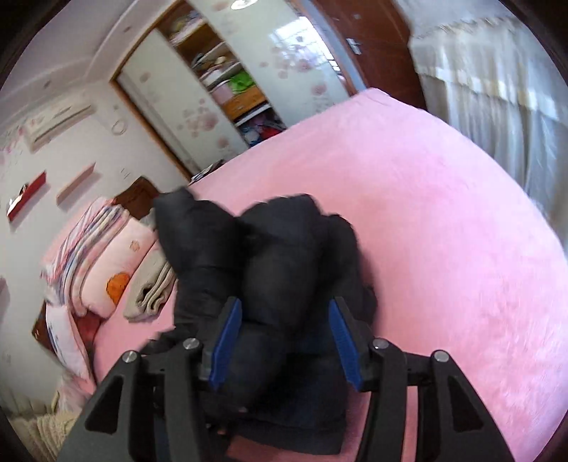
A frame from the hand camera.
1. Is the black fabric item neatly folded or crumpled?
Crumpled
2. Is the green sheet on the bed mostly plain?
The sheet is pink, and mostly plain.
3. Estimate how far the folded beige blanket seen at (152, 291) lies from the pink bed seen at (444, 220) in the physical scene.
Around 72.9 cm.
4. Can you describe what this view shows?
A gripper with blue-tipped fingers is over a bed, close to a heap of black fabric. Folded bedding is piled at one side, and a wardrobe with shelves of belongings stands behind. A pale curtain hangs on the other side of the room.
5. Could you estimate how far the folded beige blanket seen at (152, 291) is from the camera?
Around 57.1 cm.
